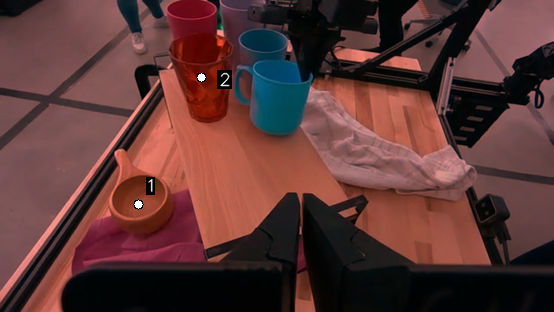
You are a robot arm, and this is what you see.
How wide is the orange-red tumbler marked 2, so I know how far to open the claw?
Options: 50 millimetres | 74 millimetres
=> 74 millimetres
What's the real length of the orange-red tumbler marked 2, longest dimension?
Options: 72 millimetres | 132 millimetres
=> 132 millimetres
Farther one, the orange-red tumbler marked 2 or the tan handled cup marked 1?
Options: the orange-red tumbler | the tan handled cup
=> the tan handled cup
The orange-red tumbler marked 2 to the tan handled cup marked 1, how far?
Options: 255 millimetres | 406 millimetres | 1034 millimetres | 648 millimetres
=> 255 millimetres
